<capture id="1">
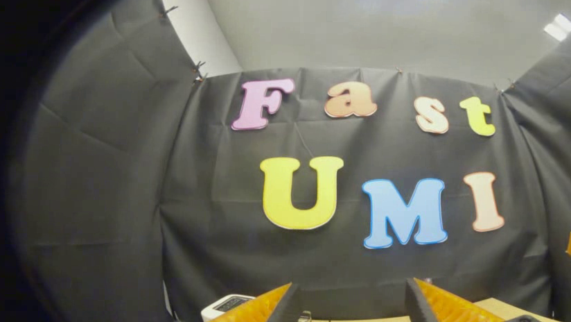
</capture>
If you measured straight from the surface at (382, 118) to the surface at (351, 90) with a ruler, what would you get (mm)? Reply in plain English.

The 3D distance between the surface at (382, 118) and the surface at (351, 90) comes to 264 mm.

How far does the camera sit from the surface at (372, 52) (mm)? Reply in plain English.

From where the picture was taken, the surface at (372, 52) is about 2181 mm away.

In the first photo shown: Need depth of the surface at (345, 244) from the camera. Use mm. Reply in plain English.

The surface at (345, 244) sits 779 mm from the camera.

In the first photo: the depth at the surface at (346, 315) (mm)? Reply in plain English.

From where the picture was taken, the surface at (346, 315) is about 672 mm away.

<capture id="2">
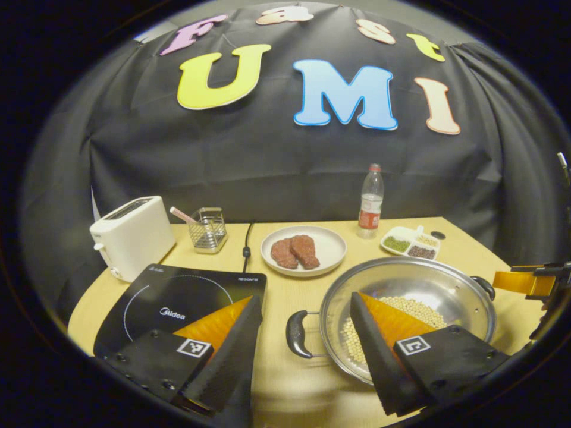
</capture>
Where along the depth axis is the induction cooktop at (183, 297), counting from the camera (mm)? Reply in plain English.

The induction cooktop at (183, 297) is at a depth of 263 mm.

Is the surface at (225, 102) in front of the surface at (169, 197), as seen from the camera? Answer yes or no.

Yes.

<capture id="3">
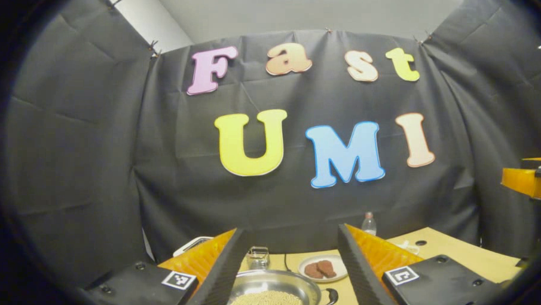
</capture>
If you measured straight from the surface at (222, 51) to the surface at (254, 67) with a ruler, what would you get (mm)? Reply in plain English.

The segment joining the surface at (222, 51) and the surface at (254, 67) has a length of 301 mm.

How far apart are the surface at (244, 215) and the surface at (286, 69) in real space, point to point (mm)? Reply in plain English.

A straight line from the surface at (244, 215) to the surface at (286, 69) would be 888 mm long.

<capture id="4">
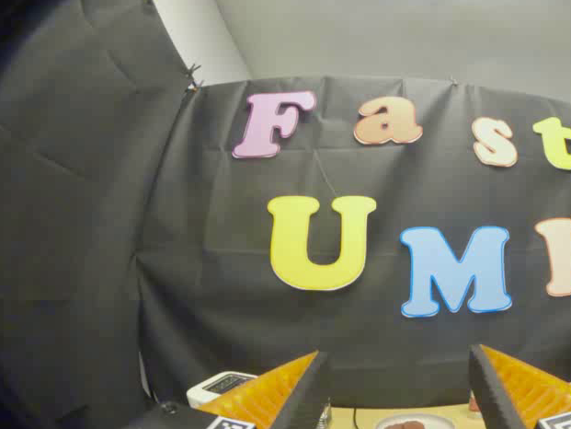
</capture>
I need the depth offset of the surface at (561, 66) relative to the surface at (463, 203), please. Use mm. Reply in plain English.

Depth-wise, the surface at (561, 66) exceeds the surface at (463, 203) by 534 mm.

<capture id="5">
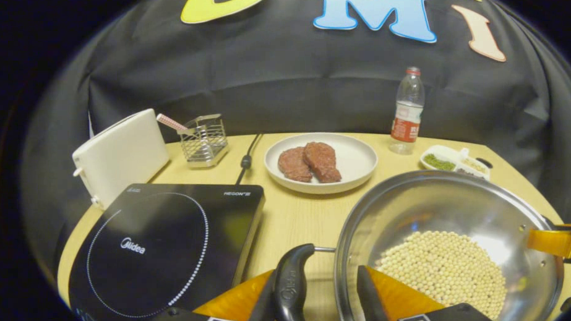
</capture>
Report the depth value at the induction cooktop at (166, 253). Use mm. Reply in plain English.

In camera coordinates, the induction cooktop at (166, 253) has a depth of 157 mm.

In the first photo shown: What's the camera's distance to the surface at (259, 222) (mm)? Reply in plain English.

Seen from the camera, the surface at (259, 222) lies at a depth of 877 mm.

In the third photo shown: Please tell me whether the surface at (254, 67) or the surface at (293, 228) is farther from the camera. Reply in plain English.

As for the surface at (254, 67) and the surface at (293, 228), the farther away is the surface at (254, 67).

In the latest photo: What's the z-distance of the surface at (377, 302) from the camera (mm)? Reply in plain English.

The camera is separated from the surface at (377, 302) by 72 mm.

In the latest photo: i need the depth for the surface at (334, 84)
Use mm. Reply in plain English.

From where the picture was taken, the surface at (334, 84) is about 475 mm away.

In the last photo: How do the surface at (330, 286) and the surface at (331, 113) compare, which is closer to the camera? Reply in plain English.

Comparing the surface at (330, 286) with the surface at (331, 113), the nearer to the camera is the surface at (330, 286).

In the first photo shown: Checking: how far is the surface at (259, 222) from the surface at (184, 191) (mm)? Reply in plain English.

The surface at (184, 191) lies at a distance from the surface at (259, 222) of about 423 mm.

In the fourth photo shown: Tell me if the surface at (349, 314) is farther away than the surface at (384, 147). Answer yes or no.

No.

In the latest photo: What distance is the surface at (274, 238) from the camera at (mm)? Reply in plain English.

Along the camera's viewing axis, the surface at (274, 238) is 237 mm out.

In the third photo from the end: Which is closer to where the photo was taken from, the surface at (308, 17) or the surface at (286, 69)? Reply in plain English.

From the camera's viewpoint, the closer of the surface at (308, 17) and the surface at (286, 69) is the surface at (286, 69).

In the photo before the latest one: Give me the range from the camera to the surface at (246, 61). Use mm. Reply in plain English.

The z-distance from the camera to the surface at (246, 61) is 2639 mm.

